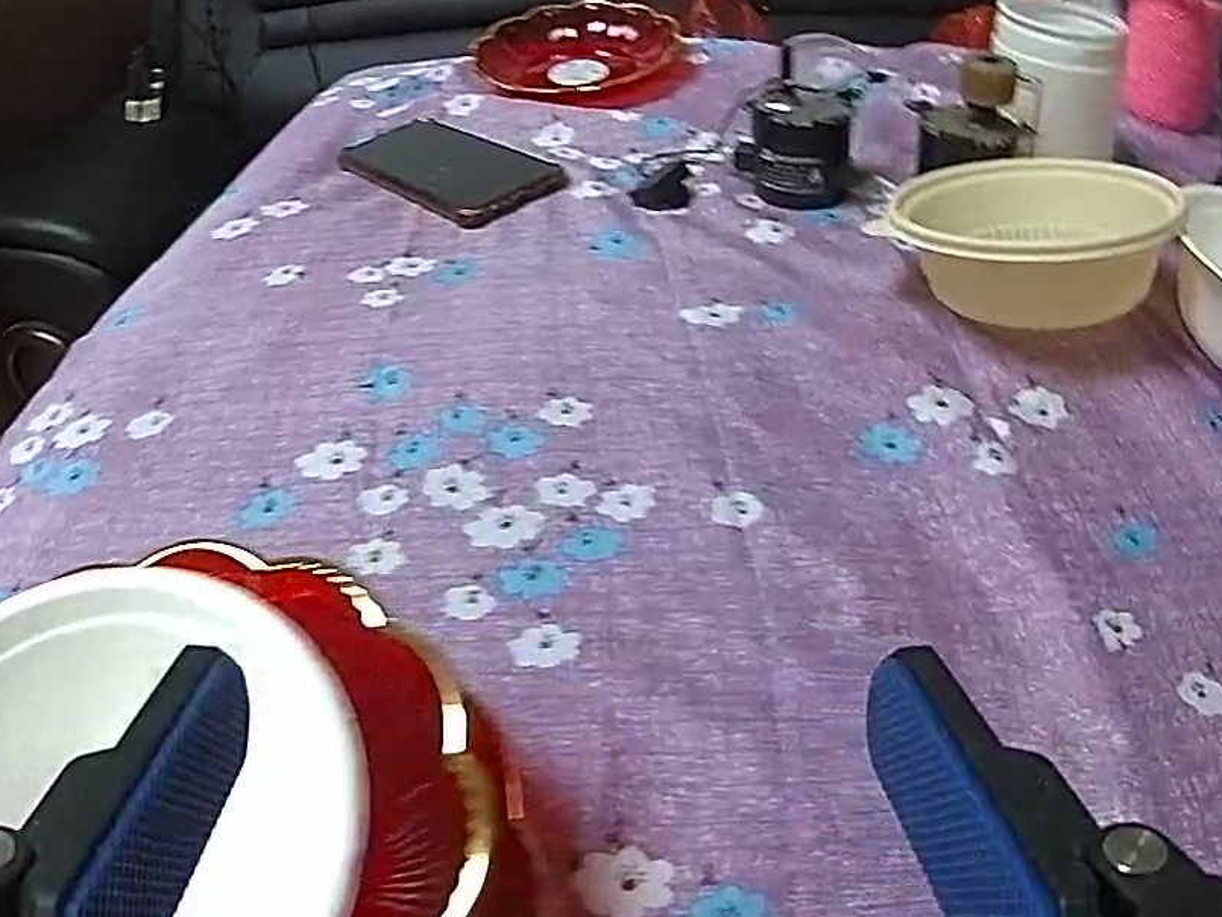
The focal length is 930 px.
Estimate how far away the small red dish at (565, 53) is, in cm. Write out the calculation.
True span ≈ 16.2 cm
Edges: (476, 65), (681, 38)
Apparent span = √((681 - 476)² + (65 - 38)²) = 207 px
Depth = focal length · true span / apparent span = 930 · 16.2 / 207 = 72.8 cm
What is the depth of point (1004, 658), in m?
0.266
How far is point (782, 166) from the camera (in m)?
0.496
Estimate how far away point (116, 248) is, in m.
1.238
